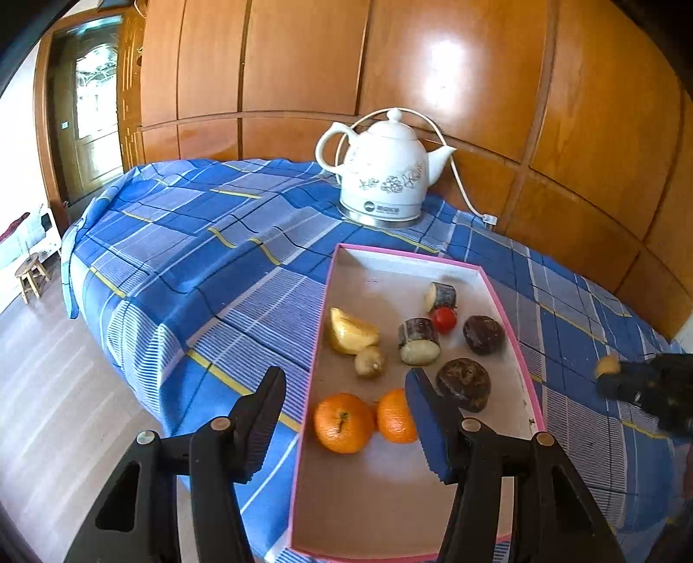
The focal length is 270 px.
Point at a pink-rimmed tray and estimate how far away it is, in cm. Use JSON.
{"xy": [462, 281], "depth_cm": 32.1}
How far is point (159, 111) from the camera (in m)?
0.698
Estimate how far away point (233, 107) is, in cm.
59.7
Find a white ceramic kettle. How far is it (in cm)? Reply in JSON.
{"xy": [383, 173], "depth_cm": 36.8}
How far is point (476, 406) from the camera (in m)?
0.183
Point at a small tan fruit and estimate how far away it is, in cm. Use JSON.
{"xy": [369, 362], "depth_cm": 20.1}
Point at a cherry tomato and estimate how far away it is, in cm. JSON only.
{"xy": [444, 319], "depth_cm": 24.9}
